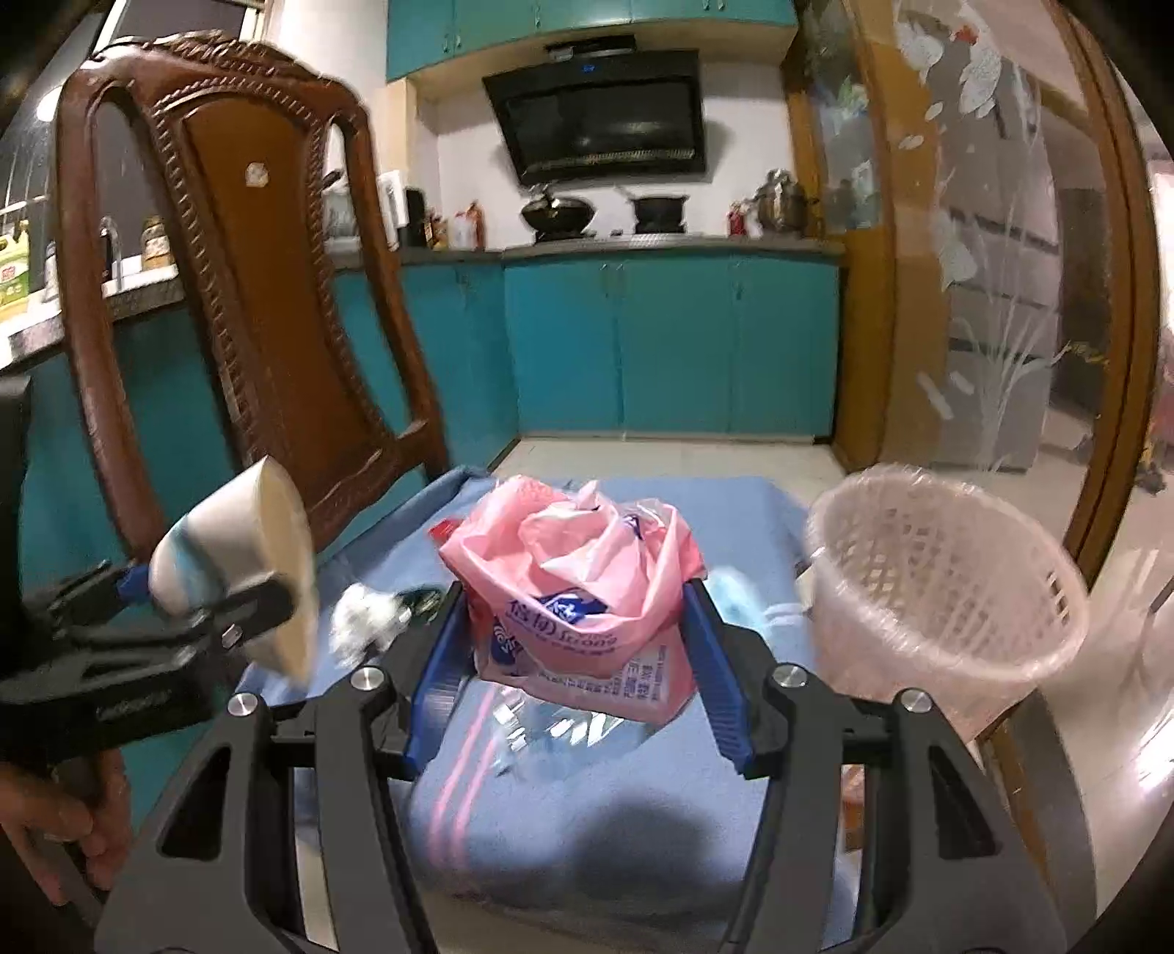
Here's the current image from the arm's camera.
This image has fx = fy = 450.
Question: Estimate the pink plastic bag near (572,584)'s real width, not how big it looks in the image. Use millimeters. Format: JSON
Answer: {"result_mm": 51}

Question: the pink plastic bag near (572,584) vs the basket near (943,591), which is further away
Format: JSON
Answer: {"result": "basket"}

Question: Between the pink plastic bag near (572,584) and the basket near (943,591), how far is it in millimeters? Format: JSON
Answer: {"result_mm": 489}

